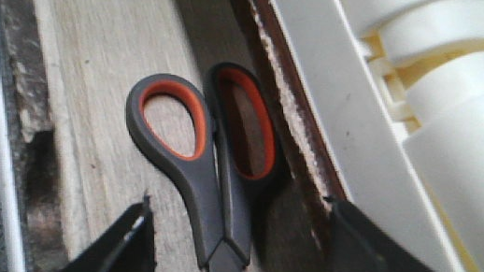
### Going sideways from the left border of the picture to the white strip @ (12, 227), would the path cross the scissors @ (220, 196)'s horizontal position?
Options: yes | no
no

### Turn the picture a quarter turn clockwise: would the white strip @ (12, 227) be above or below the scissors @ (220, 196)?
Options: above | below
above

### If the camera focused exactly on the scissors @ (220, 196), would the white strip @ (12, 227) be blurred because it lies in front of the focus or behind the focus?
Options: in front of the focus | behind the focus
in front of the focus

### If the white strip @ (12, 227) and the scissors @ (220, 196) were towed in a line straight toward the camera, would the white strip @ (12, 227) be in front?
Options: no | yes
yes

